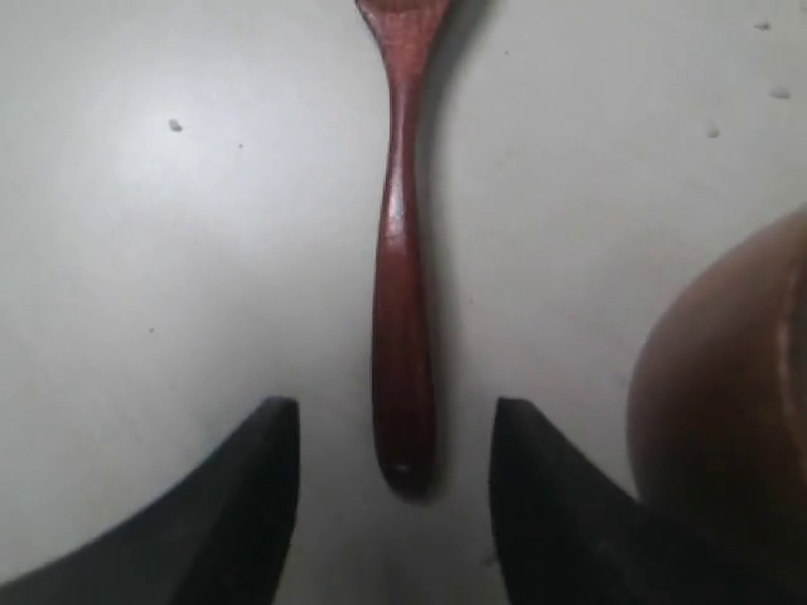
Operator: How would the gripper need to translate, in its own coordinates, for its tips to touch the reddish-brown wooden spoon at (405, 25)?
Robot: Right: 0.2 cm, then up: 7.7 cm, then forward: 8.3 cm.
